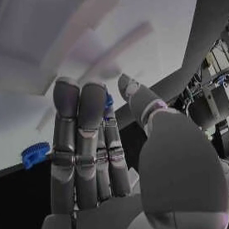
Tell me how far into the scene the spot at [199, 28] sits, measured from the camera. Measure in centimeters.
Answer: Approximately 10.9 cm
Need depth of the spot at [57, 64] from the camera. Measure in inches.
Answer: Approximately 3.2 in
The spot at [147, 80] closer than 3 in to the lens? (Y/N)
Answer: N
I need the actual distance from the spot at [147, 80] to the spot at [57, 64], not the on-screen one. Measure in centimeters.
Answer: Approximately 15.2 cm
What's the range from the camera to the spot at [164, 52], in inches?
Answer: Approximately 5.2 in
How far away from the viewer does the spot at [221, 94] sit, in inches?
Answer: Approximately 34.0 in
